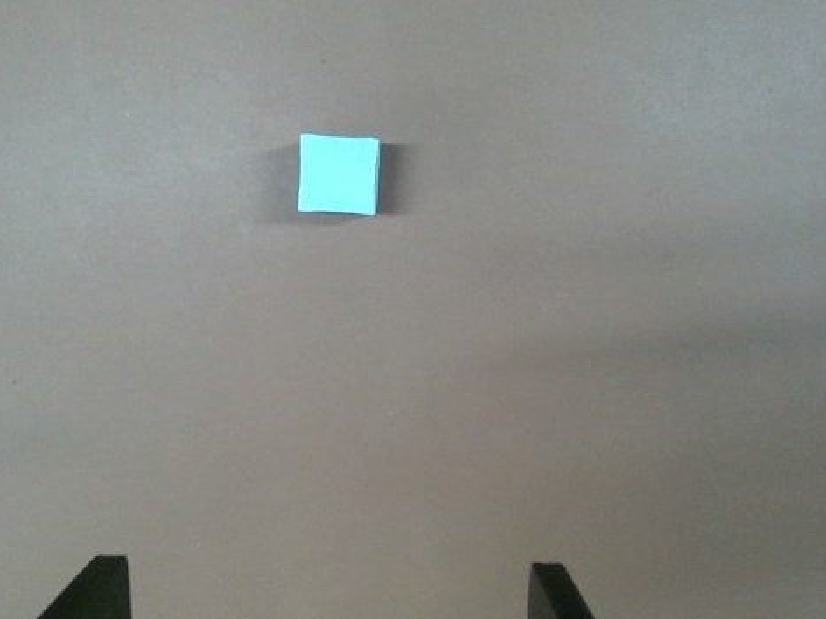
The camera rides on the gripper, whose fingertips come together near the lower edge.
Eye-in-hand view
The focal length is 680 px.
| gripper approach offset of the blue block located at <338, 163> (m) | 0.381 |
